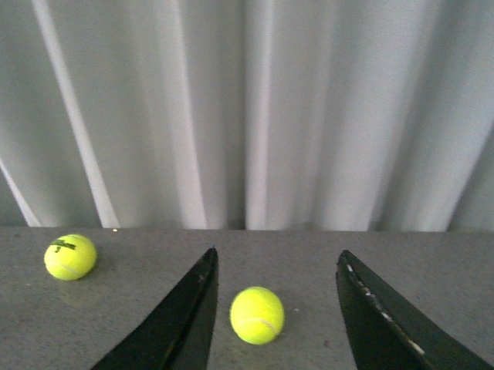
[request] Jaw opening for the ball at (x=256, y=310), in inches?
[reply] 2.6 inches
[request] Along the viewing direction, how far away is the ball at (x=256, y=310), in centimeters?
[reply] 36.4 centimeters
